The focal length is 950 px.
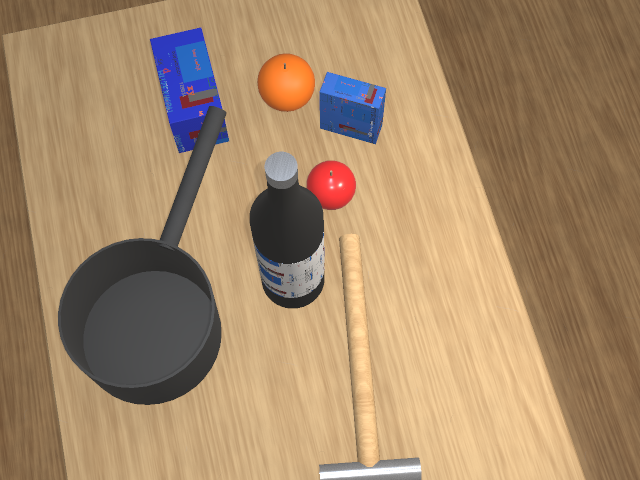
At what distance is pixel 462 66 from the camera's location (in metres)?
2.212

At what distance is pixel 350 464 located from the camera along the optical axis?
3.388 feet

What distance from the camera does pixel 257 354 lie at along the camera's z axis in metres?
1.103

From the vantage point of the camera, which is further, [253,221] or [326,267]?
[326,267]

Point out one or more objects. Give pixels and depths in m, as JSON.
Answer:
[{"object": "hammer", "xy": [363, 383], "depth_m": 1.063}, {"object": "box", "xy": [351, 107], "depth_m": 1.139}]

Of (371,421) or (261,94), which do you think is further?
(261,94)

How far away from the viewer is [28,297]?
2.008m

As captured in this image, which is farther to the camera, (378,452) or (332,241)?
(332,241)

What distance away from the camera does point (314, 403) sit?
1.081 metres

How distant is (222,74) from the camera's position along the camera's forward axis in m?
1.246

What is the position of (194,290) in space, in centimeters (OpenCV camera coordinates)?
(-15.0, 6.0, 112.9)

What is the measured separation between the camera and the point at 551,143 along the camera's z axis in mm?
2133

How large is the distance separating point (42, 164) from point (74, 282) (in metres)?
0.223

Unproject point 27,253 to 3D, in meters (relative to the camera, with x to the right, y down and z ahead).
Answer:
(-0.633, 0.029, 2.045)

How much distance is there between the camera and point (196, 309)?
3.675 feet

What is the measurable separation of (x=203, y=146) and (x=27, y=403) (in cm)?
105.9

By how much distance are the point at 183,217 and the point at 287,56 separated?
0.859 feet

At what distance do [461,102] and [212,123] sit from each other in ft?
3.929
